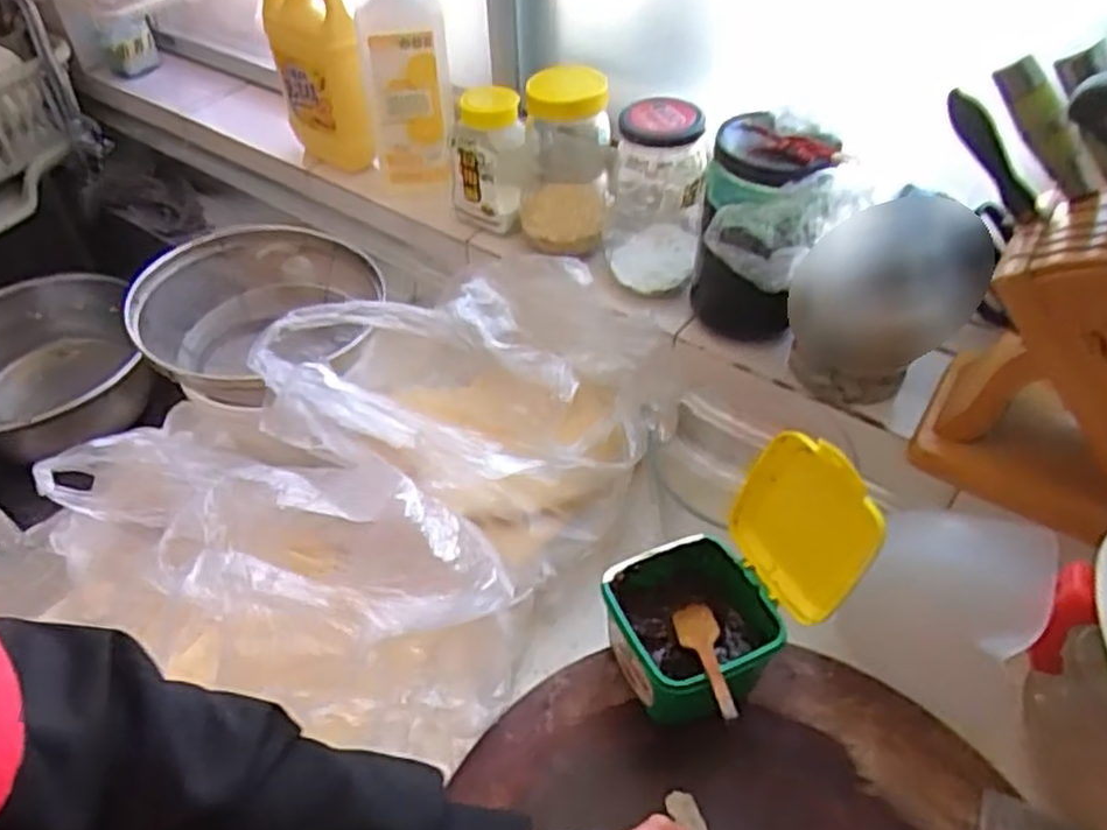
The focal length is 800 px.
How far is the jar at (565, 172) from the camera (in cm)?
75.2
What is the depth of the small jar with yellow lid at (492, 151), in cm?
80.9
